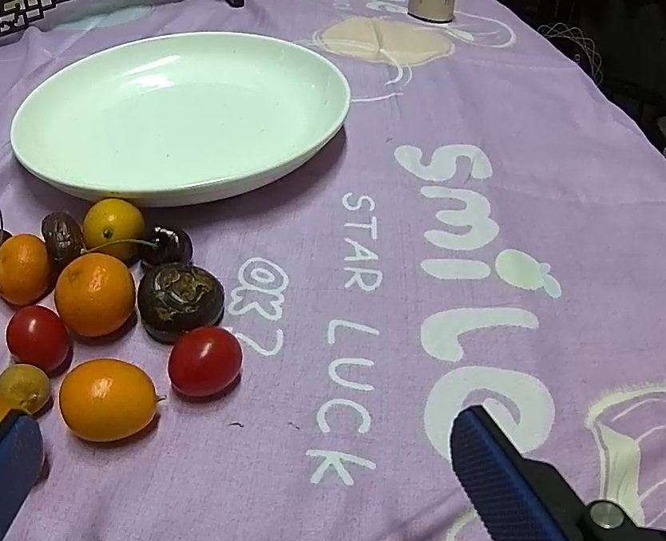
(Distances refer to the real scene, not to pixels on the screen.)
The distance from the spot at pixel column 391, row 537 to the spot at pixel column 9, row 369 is 175 mm.
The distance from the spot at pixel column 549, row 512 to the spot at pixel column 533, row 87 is 485 mm.
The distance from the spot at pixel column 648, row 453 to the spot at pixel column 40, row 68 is 615 mm.
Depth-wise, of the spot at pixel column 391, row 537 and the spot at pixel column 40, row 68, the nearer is the spot at pixel column 391, row 537.
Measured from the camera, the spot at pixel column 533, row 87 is 462 mm away.
